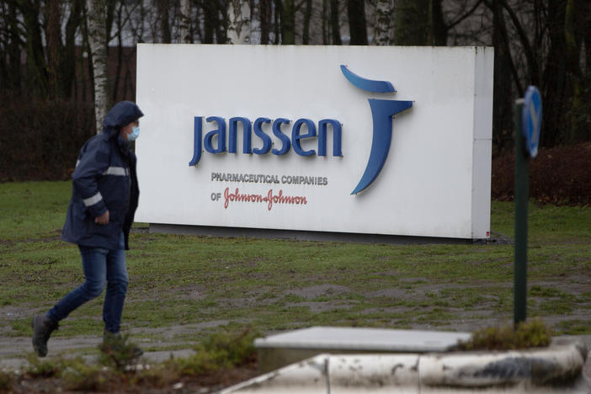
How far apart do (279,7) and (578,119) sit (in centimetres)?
1953

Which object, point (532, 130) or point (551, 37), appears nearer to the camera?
point (532, 130)

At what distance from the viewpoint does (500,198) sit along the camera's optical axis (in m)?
50.4

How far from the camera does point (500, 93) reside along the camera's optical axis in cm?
6806

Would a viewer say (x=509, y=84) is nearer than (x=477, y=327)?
No

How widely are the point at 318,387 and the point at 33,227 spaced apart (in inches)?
1161

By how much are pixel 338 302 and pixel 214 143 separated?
554 inches

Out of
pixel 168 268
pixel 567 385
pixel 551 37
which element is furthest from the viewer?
pixel 551 37

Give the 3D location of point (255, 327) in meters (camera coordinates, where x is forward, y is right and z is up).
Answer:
(18.03, -0.36, -1.17)

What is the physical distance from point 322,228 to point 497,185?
730 inches

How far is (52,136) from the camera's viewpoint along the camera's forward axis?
65375mm

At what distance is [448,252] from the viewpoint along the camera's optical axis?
2942 cm

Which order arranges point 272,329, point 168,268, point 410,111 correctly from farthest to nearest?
point 410,111 → point 168,268 → point 272,329

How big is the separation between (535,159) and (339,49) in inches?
766

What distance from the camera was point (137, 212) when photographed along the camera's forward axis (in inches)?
1417

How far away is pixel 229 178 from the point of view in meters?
34.6

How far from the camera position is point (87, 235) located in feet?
48.6

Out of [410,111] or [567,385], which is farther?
[410,111]

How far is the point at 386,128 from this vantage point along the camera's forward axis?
107 feet

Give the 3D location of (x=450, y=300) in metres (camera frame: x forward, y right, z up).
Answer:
(20.56, 1.59, -1.06)

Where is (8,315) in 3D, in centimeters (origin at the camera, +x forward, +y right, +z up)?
(2087, -299, -123)

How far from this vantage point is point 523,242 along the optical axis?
11695 mm

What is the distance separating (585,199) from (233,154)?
13138 millimetres
